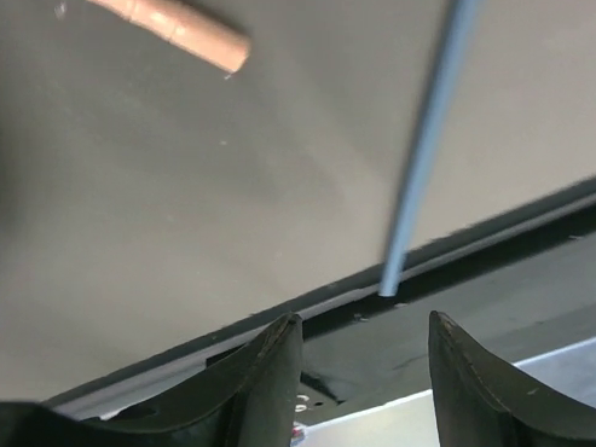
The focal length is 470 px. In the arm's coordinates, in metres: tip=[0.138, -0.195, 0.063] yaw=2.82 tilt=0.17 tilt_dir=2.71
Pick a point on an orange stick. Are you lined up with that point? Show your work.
Orange stick: at (149, 9)
Going straight down, the gripper lands at: (340, 207)
Error right in the image ≈ -0.043 m
Error up in the image ≈ 0.081 m
Image right, in the arm's axes = (cos(yaw), sin(yaw)) = (cos(2.82), sin(2.82)) = (-0.949, 0.316)
Image up, in the arm's axes = (-sin(yaw), cos(yaw)) = (-0.316, -0.949)
Move = error right × image right + error up × image up = -0.043 × (-0.949, 0.316) + 0.081 × (-0.316, -0.949) = (0.015, -0.090) m
Goal = tip + move = (0.138, -0.195) + (0.015, -0.090) = (0.153, -0.285) m
Length of the move = √(0.015² + (-0.090)²) = 0.091 m
Lined up (within 0.02 m)? 0.091 ≥ 0.02, so no
